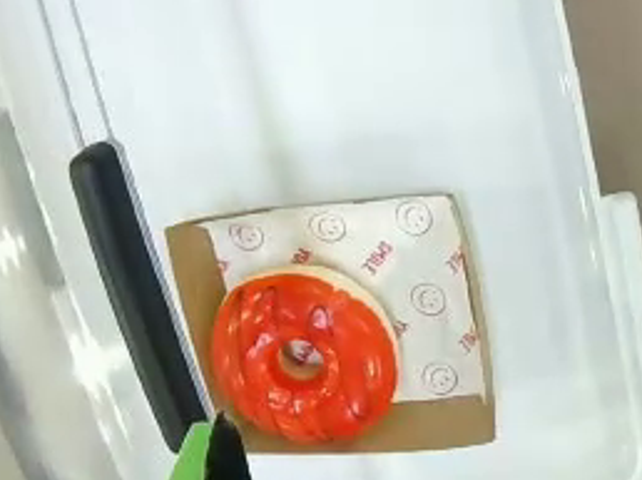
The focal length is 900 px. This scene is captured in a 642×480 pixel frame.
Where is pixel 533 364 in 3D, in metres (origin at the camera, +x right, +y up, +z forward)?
(0.103, -0.062, 0.431)

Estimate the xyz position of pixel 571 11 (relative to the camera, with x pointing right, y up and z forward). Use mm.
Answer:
(109, 100, 375)

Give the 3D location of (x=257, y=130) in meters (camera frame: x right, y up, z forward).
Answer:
(-0.031, 0.052, 0.426)

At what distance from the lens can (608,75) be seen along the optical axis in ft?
1.249

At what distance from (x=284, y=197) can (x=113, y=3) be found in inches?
5.00

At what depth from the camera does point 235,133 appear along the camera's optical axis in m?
0.429

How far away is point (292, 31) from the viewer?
1.327 feet

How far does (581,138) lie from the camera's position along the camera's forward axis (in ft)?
1.217

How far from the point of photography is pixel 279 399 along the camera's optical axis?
1.446ft

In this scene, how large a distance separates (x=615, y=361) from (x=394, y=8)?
0.642 feet

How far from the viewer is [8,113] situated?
17.85 inches

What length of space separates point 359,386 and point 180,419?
0.622ft

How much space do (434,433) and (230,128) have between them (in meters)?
0.181

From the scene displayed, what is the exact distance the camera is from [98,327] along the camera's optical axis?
48.1 cm

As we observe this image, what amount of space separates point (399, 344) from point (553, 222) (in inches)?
3.90

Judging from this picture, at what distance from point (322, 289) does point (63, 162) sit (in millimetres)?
154

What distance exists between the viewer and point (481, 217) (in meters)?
0.414

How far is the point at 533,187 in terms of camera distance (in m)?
0.402
